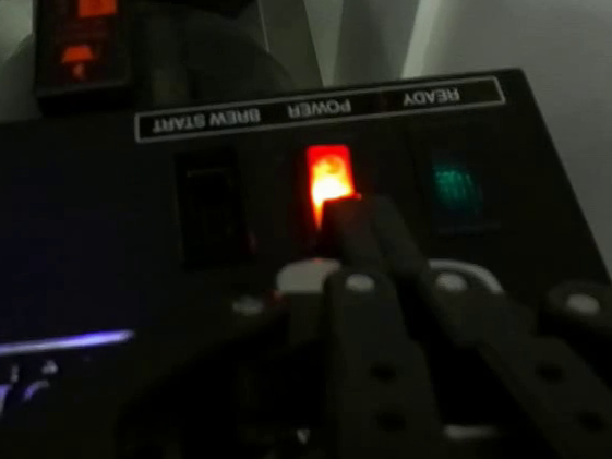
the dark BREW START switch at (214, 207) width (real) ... 0.6 in
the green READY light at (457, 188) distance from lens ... 7.3 in
